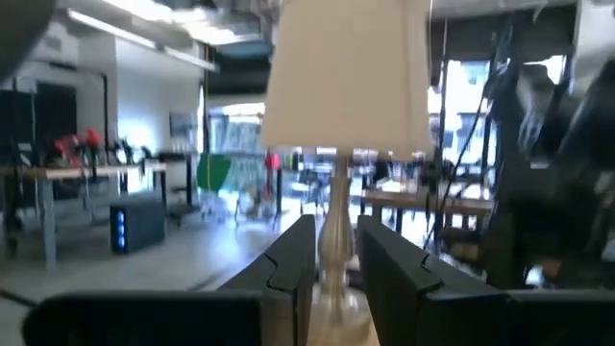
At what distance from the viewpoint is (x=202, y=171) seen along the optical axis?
5.070 metres

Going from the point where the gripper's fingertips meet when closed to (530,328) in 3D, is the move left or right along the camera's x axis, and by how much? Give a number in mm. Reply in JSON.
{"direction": "right", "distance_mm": 16}

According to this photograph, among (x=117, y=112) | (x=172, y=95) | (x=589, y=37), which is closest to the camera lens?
(x=589, y=37)

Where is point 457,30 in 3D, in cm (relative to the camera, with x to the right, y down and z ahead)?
(184.1, -180.8, 382.6)

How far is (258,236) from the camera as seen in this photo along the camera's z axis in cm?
382.8

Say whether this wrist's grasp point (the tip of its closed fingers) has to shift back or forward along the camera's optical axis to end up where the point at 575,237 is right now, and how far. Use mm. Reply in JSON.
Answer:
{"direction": "forward", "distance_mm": 127}

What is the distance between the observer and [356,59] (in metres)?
0.362

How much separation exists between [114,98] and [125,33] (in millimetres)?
877

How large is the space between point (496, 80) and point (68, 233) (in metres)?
4.252

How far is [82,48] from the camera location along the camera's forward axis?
3.879 m

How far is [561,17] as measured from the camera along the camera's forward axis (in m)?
3.423

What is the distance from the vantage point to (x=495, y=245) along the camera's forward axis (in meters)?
0.268

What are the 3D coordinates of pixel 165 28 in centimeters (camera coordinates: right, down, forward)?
(-211.8, -217.5, 454.3)

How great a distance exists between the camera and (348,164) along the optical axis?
1.538ft

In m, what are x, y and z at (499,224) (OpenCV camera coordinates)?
(0.164, 0.042, 0.268)

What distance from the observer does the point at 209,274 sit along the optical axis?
270.9cm

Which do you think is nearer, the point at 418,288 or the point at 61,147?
the point at 418,288

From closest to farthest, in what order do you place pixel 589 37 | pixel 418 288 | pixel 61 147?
1. pixel 418 288
2. pixel 61 147
3. pixel 589 37

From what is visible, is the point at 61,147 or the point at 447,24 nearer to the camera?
the point at 61,147

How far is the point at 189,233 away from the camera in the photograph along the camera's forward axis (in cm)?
384.9

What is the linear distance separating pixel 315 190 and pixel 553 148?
15.205 feet

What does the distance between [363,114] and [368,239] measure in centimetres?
28.3

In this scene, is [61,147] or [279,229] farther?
[279,229]

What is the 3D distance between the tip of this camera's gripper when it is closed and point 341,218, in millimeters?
368

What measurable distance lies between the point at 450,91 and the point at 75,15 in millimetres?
4559

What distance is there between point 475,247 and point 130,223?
342.3cm

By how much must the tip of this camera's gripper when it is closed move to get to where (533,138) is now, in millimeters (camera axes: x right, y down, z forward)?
(192, -52, 168)
